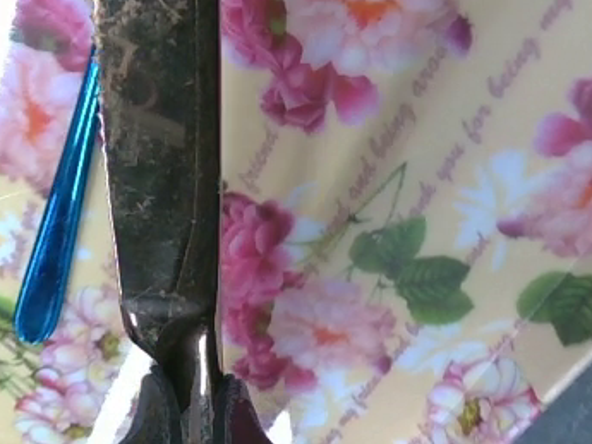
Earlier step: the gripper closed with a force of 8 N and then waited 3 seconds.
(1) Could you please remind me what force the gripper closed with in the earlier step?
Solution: The gripper closed with a force of 8 N.
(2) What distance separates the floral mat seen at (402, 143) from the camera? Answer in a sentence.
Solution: Relative to the camera, the floral mat seen at (402, 143) sits at a depth of 0.150 m.
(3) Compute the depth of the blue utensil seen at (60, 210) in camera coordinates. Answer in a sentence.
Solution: The scene depth at the blue utensil seen at (60, 210) is 0.155 m.
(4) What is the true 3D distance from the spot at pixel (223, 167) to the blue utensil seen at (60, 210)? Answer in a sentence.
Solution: A straight line from the spot at pixel (223, 167) to the blue utensil seen at (60, 210) would be 0.041 m long.
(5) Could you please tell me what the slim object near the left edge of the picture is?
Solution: A shiny blue utensil handle
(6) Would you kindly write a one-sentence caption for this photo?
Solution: A wide, shiny metal blade is seen close up over a cream surface printed with pink flowers and script.
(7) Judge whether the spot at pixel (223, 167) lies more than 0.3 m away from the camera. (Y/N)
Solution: N
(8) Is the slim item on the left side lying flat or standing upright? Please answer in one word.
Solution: Flat
